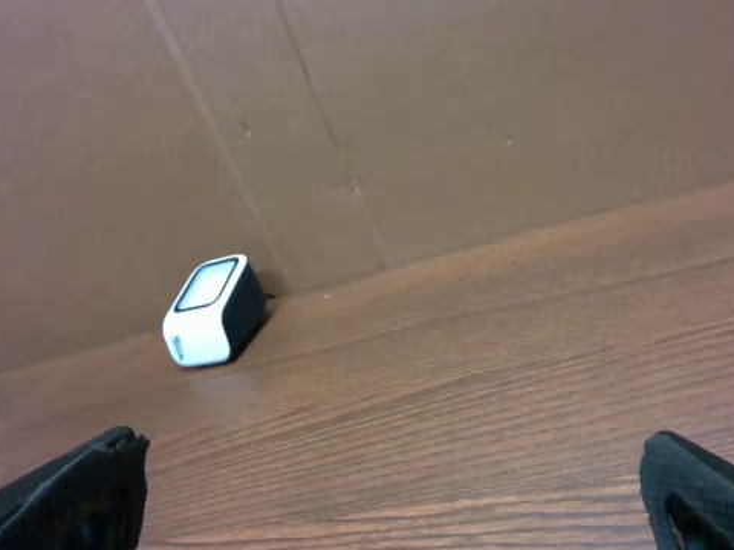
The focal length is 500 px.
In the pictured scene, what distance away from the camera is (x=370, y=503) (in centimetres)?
32.7

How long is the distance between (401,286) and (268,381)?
190 mm

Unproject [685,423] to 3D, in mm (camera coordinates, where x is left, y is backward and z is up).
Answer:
(-192, -283, -90)

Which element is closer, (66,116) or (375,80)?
(375,80)

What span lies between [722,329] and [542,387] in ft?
0.444

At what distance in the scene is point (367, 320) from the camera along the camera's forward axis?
0.558 metres

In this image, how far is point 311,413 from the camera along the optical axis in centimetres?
44.2

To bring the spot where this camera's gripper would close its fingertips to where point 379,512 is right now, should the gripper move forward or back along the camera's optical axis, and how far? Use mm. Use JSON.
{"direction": "forward", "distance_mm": 224}

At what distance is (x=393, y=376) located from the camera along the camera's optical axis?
0.443m

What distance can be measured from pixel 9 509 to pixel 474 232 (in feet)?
1.924

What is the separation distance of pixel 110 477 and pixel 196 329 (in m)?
0.520

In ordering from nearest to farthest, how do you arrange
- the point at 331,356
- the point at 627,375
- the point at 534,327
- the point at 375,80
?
the point at 627,375
the point at 534,327
the point at 331,356
the point at 375,80

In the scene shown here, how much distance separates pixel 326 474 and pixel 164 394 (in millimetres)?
295

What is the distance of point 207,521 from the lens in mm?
373

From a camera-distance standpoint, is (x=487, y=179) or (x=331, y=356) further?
(x=487, y=179)

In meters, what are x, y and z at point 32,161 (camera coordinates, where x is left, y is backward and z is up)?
(0.456, -0.712, 0.156)

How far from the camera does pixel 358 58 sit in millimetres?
550

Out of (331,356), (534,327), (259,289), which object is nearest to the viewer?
(534,327)

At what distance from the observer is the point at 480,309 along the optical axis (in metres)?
0.486

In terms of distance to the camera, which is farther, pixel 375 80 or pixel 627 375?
pixel 375 80

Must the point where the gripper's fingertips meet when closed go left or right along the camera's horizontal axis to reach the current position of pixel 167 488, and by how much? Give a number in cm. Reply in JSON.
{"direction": "left", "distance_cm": 17.3}

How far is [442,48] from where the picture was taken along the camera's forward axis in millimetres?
526

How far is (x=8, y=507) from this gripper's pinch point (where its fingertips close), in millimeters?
60

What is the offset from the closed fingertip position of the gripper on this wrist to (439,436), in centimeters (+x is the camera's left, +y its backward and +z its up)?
(-4.6, -26.1, -8.2)

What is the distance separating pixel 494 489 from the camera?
0.298 meters

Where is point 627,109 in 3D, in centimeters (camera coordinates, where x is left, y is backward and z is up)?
(-28.4, -51.6, 18.1)

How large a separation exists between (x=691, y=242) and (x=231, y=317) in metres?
0.492
